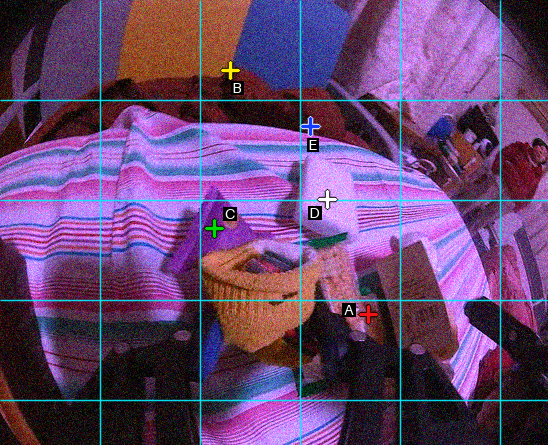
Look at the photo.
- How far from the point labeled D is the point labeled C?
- 105 mm
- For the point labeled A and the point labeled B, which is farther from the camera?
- The point labeled B
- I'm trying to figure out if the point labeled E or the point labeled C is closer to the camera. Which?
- The point labeled C
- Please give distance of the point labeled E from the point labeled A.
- 264 mm
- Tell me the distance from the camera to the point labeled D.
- 177 mm
